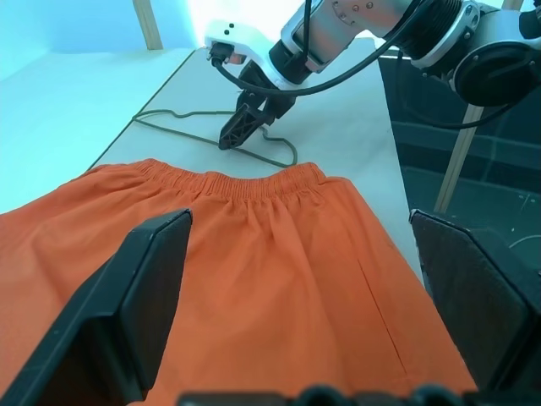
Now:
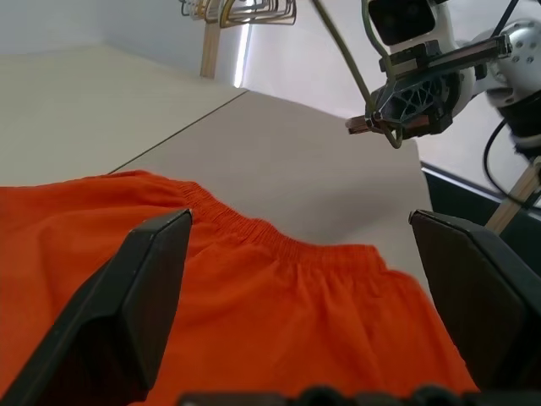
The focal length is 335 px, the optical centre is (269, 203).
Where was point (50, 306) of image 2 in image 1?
[53, 292]
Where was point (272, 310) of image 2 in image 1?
[228, 244]
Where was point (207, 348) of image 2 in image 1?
hidden
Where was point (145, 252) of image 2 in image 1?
on the gripper
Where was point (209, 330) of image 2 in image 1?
hidden
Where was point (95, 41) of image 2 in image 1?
[42, 52]
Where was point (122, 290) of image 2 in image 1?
on the gripper
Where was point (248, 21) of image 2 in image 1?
out of view
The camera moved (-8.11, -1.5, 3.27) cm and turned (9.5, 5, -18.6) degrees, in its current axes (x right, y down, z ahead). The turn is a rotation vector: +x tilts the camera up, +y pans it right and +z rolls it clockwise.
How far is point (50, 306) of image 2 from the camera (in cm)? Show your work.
Same point in image 1: (53, 292)
Lens distortion: small
Without the rotation = (53, 292) rotated by (-9.5, -5, 18.6) degrees = (-31, 273)
Shift in x = -31 − 50 = -81 px
Pixels from centre = -31 − 269 = -300 px
Depth = (focal length × move right − pixels from centre × move ahead) ÷ shift = (335 × (-8.11) − (-300) × 3.27) ÷ (-81) = (-2716.85 − (-981)) ÷ (-81) = -1735.85 ÷ (-81) = 21.4 cm
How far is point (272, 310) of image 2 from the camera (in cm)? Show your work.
Same point in image 1: (228, 244)
Lens distortion: small
Without the rotation = (228, 244) rotated by (-9.5, -5, 18.6) degrees = (176, 281)
Shift in x = 176 − 272 = -96 px
Pixels from centre = 176 − 269 = -93 px
Depth = (focal length × move right − pixels from centre × move ahead) ÷ shift = (335 × (-8.11) − (-93) × 3.27) ÷ (-96) = (-2716.85 − (-304.11)) ÷ (-96) = -2412.74 ÷ (-96) = 25.1 cm
